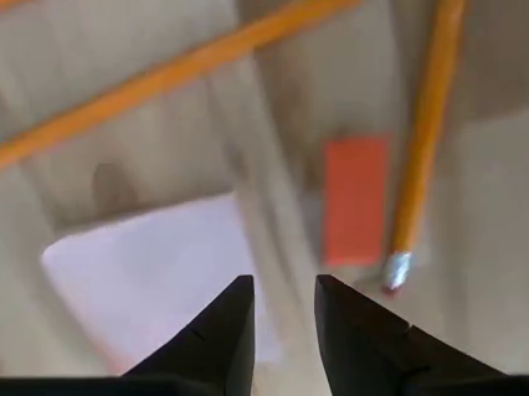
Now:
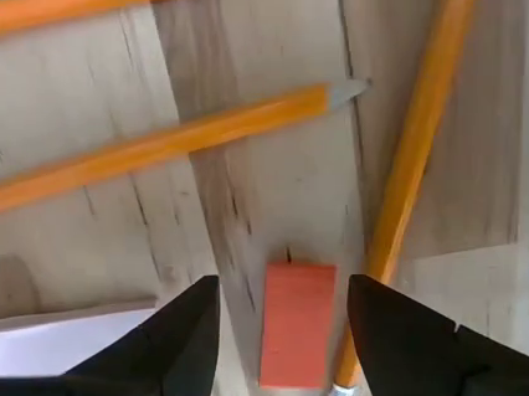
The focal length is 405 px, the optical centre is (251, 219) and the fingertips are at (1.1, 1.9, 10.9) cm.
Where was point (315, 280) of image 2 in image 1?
[369, 153]
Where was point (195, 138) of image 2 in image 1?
[254, 34]
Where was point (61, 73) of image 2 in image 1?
out of view
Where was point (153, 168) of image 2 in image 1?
[221, 67]
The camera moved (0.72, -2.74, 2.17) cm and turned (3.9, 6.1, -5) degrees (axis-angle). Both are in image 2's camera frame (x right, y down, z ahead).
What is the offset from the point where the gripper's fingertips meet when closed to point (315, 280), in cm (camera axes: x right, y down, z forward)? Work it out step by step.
Same point in image 1: (369, 153)
Lens distortion: small
Without the rotation = (369, 153) rotated by (-3.9, -6.1, 5) degrees = (327, 191)
Shift in y = 191 − 280 = -89 px
Pixels from centre = 191 − 219 = -28 px
Depth = (focal length × move down − pixels from centre × move ahead) ÷ shift = (405 × (-2.74) − (-28) × 2.17) ÷ (-89) = (-1109.7 − (-60.76)) ÷ (-89) = -1048.94 ÷ (-89) = 11.8 cm
Right of the camera = (x − centre x) × depth ÷ focal length = (315 − 251) × 11.8 ÷ 405 = 1.9 cm
Down from the camera = (y − centre y) × depth ÷ focal length = (280 − 219) × 11.8 ÷ 405 = 1.8 cm
From the fingertips = (right, down, depth) − fingertips = (1.9, 1.8, 11.8) − (1.1, 1.9, 10.9) = (0.8, -0.1, 0.9) cm
Between the fingers? maybe
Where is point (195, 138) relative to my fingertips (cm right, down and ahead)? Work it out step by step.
Same point in image 1: (254, 34)
Lens distortion: small
Without the rotation = (254, 34) rotated by (-3.9, -6.1, 5) degrees = (226, 65)
Shift in y = 65 − 138 = -73 px
Pixels from centre = 65 − 219 = -154 px
Depth = (focal length × move down − pixels from centre × move ahead) ÷ shift = (405 × (-2.74) − (-154) × 2.17) ÷ (-73) = (-1109.7 − (-334.18)) ÷ (-73) = -775.52 ÷ (-73) = 10.6 cm
Right of the camera = (x − centre x) × depth ÷ focal length = (195 − 251) × 10.6 ÷ 405 = -1.5 cm
Down from the camera = (y − centre y) × depth ÷ focal length = (138 − 219) × 10.6 ÷ 405 = -2.1 cm
From the fingertips = (right, down, depth) − fingertips = (-1.5, -2.1, 10.6) − (1.1, 1.9, 10.9) = (-2.6, -4.0, -0.3) cm
Between the fingers? no
